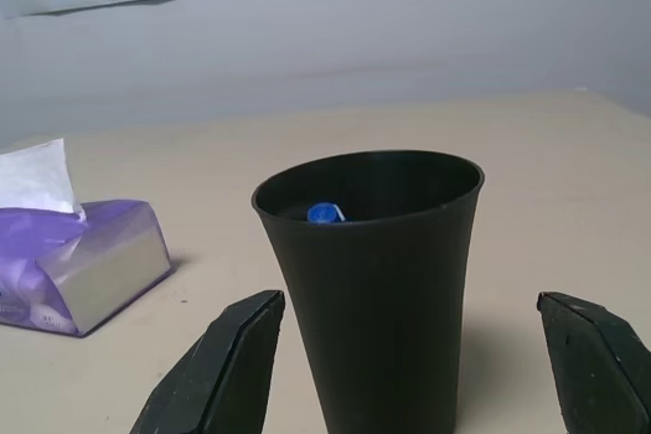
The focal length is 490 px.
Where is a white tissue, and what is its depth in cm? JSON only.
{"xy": [29, 177], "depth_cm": 34.8}
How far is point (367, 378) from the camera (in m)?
0.18
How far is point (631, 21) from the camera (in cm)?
128.9
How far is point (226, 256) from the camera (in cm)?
42.0
